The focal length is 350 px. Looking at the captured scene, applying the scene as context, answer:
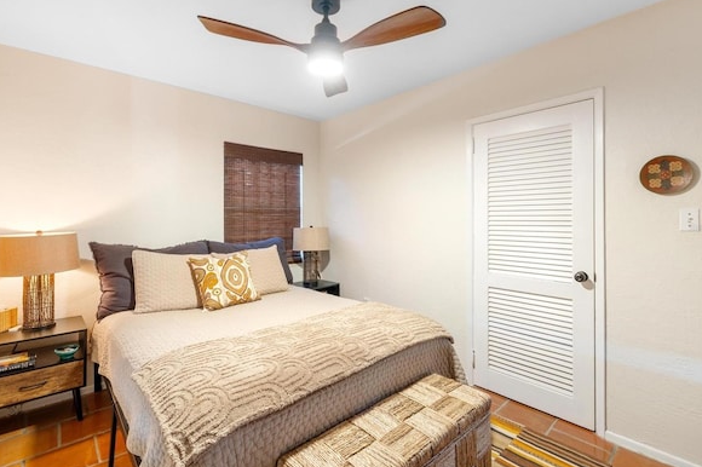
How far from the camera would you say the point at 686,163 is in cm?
183

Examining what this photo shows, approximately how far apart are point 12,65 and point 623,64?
385 cm

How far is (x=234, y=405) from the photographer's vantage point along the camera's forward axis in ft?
3.73

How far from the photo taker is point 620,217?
6.78 ft

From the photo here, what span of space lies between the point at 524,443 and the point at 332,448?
4.80 ft

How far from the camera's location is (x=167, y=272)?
234cm

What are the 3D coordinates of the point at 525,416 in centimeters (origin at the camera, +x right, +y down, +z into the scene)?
(117, 123, 239)

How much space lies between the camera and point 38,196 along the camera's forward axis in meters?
2.39

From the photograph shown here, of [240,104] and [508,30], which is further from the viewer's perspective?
[240,104]

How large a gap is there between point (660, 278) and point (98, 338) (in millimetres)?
3287

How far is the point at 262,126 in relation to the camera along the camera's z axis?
11.7ft

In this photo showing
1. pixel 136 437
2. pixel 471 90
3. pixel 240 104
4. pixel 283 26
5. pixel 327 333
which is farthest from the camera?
pixel 240 104

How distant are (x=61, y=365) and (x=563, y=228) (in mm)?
3288

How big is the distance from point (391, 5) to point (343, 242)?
2389 millimetres

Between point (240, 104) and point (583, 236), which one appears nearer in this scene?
point (583, 236)

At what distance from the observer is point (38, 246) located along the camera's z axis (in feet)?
6.84

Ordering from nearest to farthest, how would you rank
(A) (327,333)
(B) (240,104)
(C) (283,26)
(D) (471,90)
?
(A) (327,333) < (C) (283,26) < (D) (471,90) < (B) (240,104)

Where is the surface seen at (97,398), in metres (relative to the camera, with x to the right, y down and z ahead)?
(-1.86, 1.21, 2.55)

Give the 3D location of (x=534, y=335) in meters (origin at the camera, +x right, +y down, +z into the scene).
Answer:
(1.27, 0.71, 2.47)

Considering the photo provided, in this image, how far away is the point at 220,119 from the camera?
327cm

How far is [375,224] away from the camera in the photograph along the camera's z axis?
348cm

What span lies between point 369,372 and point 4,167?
2.69 m

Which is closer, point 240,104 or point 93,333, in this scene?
point 93,333
